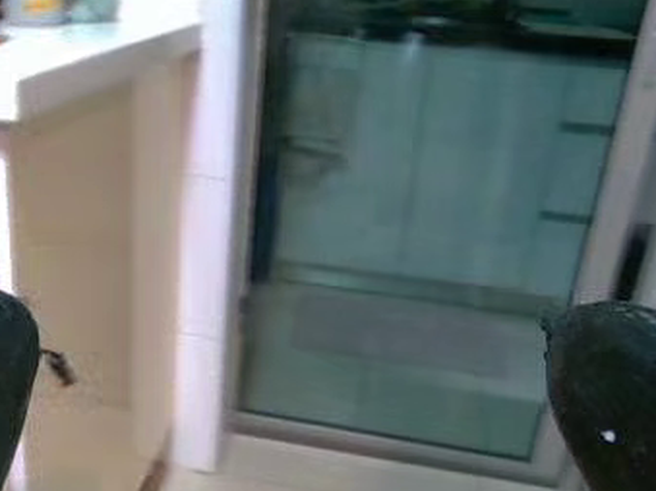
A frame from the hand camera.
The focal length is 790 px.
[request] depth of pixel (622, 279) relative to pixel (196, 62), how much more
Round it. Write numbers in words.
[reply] twenty-one centimetres
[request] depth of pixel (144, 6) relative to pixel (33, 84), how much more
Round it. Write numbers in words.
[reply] forty centimetres
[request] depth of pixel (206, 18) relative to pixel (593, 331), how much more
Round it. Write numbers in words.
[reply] ninety-three centimetres
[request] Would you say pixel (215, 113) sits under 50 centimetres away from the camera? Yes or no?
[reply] no
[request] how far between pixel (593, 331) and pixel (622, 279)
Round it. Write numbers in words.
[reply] one hundred twenty-three centimetres
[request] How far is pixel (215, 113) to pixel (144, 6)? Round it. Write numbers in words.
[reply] seventeen centimetres
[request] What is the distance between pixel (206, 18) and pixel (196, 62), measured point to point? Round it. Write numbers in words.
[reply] six centimetres
